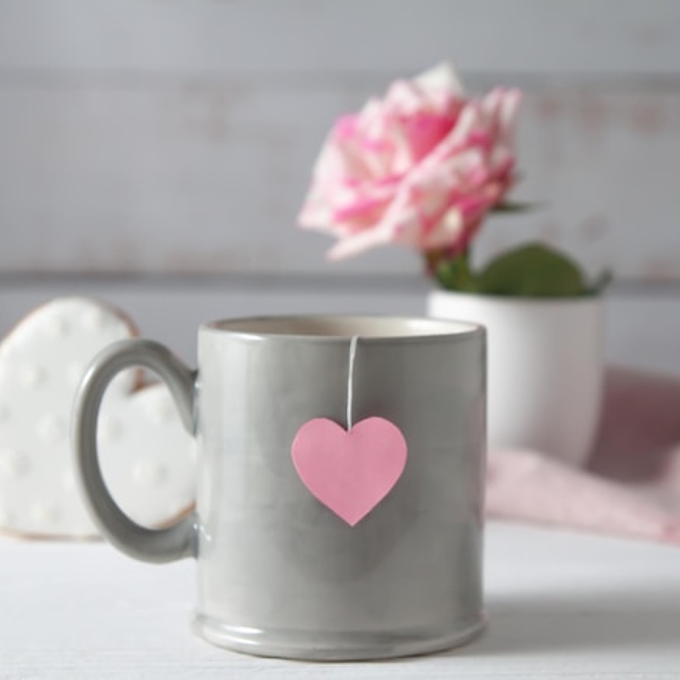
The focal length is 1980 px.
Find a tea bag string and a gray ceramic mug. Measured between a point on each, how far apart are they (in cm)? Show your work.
Tea bag string: pixel (350, 380), depth ≈ 56.2 cm
Gray ceramic mug: pixel (280, 515), depth ≈ 56.6 cm
Difference across the image ≈ 4.4 cm
Depth difference = 56.6 - 56.2 = 0.4 cm
Distance = √(difference across the image² + depth difference²) = √(4.4² + 0.4²) = 4.4 cm
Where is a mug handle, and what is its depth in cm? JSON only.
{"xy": [89, 450], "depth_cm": 58.9}
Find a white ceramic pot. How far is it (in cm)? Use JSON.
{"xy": [537, 369], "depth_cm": 85.1}
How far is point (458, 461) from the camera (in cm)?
58.1
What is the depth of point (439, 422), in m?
0.575
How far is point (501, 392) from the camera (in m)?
0.853
